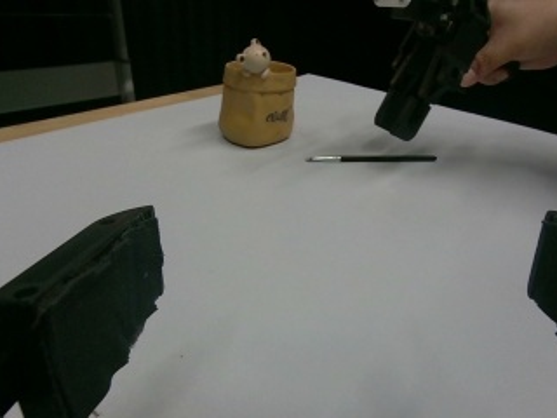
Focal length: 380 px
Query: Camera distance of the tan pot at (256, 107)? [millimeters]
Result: roughly 385 mm
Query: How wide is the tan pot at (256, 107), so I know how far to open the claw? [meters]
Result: roughly 0.076 m
